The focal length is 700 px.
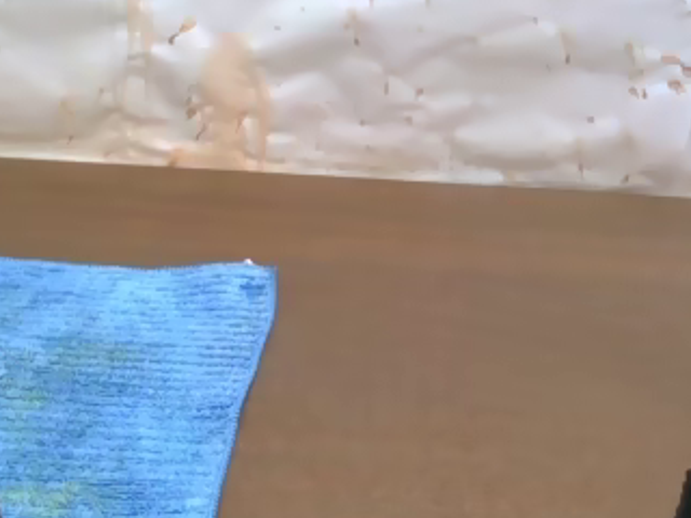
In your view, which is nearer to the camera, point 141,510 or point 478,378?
point 141,510

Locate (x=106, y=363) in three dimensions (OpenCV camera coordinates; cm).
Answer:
(-13.2, 5.8, 38.2)

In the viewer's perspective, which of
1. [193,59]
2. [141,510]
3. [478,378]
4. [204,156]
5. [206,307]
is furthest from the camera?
[204,156]

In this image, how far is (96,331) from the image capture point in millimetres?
407

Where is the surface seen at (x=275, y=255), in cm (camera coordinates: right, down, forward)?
(-5.1, -0.2, 50.1)

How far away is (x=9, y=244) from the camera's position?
0.493m

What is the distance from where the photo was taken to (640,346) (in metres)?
0.429

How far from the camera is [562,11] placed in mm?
562

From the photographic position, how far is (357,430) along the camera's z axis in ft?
1.160

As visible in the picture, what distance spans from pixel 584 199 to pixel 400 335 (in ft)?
0.887

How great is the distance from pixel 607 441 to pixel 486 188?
30.3cm

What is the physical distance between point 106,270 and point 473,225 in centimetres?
28.0

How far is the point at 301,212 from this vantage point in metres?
0.563

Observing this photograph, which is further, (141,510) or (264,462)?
(264,462)

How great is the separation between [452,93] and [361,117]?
7.9 centimetres

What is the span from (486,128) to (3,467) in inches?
17.89

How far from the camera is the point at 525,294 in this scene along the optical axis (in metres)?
0.472

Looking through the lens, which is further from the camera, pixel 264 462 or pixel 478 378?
pixel 478 378

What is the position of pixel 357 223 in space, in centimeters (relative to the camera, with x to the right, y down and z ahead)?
(0.9, -2.8, 54.9)

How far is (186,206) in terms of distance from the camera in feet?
1.841

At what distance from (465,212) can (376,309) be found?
0.167 metres

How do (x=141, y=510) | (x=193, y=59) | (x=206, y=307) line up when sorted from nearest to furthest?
1. (x=141, y=510)
2. (x=206, y=307)
3. (x=193, y=59)

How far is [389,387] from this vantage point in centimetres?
38.4
